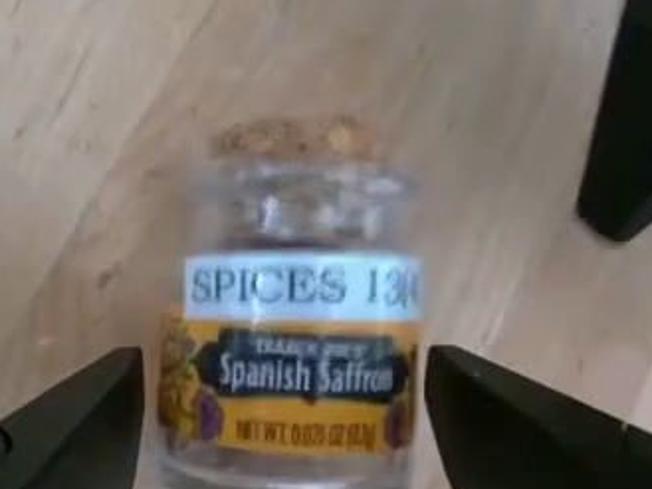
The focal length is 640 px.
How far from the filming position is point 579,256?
17.0cm

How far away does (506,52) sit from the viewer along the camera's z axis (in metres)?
0.161

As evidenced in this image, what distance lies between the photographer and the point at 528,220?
0.162 m

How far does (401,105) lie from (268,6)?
0.036 m

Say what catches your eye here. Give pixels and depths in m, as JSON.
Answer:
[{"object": "saffron jar", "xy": [292, 347], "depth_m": 0.088}]

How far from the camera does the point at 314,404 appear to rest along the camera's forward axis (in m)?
0.088

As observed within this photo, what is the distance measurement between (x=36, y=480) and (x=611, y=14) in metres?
0.176

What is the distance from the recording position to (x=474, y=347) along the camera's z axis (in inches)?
6.05

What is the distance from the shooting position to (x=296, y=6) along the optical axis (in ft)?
0.440

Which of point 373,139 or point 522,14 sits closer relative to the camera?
point 373,139

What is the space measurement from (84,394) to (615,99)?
10.6 cm

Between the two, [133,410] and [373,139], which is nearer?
[133,410]

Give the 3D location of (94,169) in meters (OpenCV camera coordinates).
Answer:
(-0.042, -0.014, 0.113)

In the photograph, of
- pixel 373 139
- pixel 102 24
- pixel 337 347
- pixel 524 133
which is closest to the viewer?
pixel 337 347

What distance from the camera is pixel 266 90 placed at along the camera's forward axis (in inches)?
5.12

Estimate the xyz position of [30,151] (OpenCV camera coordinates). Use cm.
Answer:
(-5.2, -1.7, 10.7)

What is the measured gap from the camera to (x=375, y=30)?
143mm

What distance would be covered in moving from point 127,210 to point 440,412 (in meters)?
0.064
